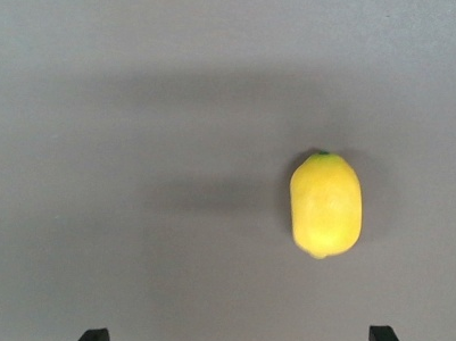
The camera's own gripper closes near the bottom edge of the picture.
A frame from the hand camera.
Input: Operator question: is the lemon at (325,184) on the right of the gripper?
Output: yes
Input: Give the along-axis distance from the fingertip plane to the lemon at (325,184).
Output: 19.3cm
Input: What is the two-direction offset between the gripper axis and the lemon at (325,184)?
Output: 5.8cm to the right; 2.9cm up
